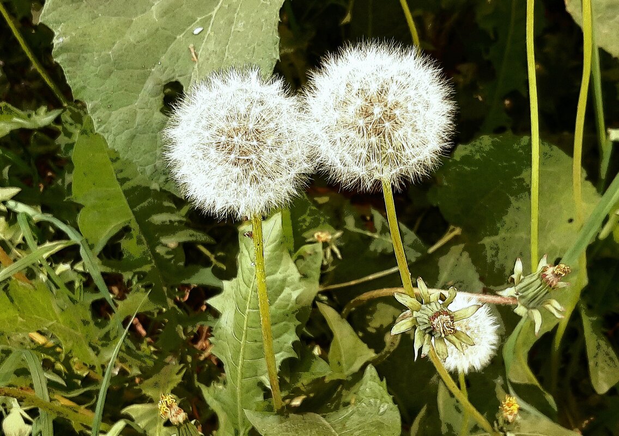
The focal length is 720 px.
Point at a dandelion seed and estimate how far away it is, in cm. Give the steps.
Pixel: (237, 144)
Edges: (217, 72), (257, 214)
Span in the image = sqrt((257 - 217)^2 + (214 - 72)^2) = 148 px
Physical span: about 4.5 cm
Distance from the camera = focal length * physical span / span in the image = 720 * 4.5 / 148 = 21.9 cm
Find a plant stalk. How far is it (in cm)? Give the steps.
Pixel: (264, 311)
Edges: (255, 214), (275, 409)
Span in the image = sqrt((275 - 255)^2 + (409 - 214)^2) = 196 px
Physical span: about 5.7 cm
Distance from the camera = focal length * physical span / span in the image = 720 * 5.7 / 196 = 20.9 cm
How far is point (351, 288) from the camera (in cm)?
28.7
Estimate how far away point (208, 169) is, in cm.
21.7
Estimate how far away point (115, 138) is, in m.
0.246
